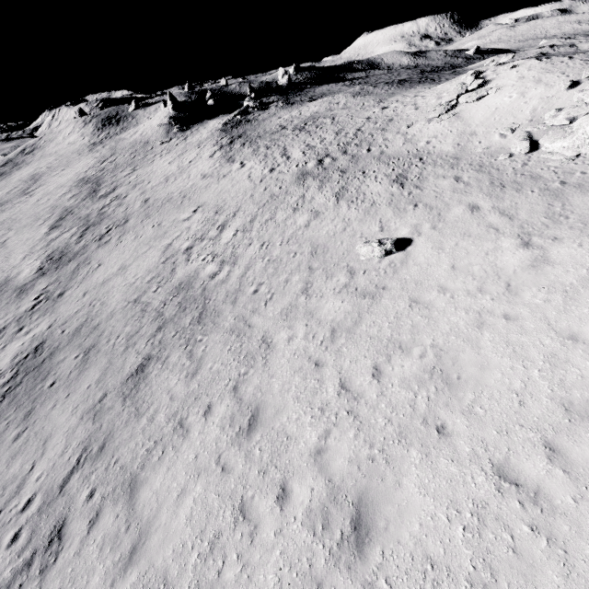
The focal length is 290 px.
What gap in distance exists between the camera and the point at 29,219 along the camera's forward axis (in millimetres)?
34500

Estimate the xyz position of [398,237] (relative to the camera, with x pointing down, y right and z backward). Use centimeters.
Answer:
(-266, 491, -1385)

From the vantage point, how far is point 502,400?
278 inches

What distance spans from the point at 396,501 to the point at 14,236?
42298 millimetres

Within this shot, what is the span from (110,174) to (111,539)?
1769 inches

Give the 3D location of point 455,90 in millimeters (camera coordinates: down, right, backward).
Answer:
(-15077, 11878, -21781)

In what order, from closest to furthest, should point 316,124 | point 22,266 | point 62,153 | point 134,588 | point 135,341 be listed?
point 134,588 < point 135,341 < point 22,266 < point 316,124 < point 62,153

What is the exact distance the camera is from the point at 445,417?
7266mm

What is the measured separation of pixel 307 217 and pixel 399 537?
15.8 metres

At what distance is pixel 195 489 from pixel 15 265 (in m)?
28.6

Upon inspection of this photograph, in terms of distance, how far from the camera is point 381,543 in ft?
19.4

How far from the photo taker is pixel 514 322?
8.54m

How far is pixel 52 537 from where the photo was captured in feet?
28.1

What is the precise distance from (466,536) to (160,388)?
1081 centimetres

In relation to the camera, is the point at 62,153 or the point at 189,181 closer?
the point at 189,181

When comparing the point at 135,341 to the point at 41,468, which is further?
the point at 135,341

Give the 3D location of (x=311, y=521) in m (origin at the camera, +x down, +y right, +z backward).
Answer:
(5.15, 0.39, -6.68)

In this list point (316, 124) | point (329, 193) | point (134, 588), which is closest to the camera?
point (134, 588)

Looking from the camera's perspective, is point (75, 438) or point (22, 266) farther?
point (22, 266)

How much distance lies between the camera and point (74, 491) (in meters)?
9.50

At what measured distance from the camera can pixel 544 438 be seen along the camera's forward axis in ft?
20.3

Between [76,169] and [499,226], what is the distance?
59.7 metres

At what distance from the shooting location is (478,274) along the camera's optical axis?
10.5 m
